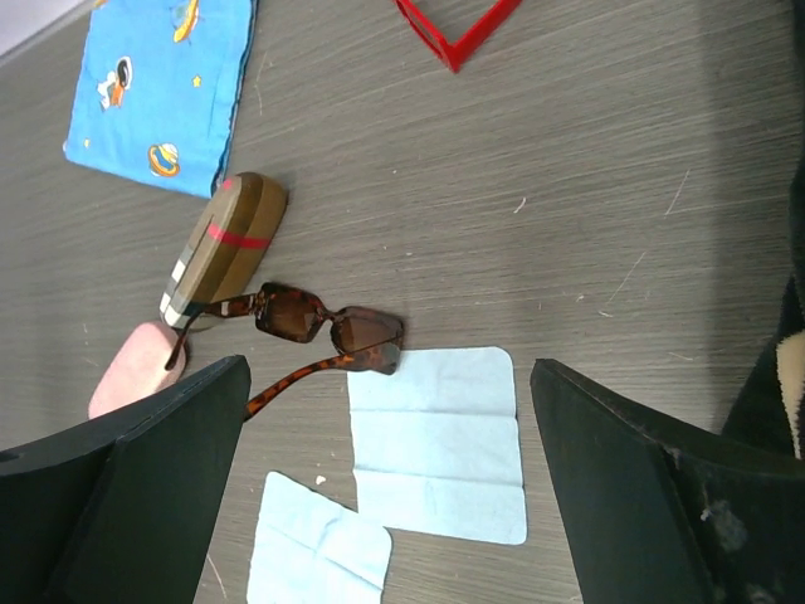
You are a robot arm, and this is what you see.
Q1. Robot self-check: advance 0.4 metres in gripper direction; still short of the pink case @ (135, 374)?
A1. No.

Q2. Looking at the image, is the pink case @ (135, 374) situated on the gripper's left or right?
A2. left

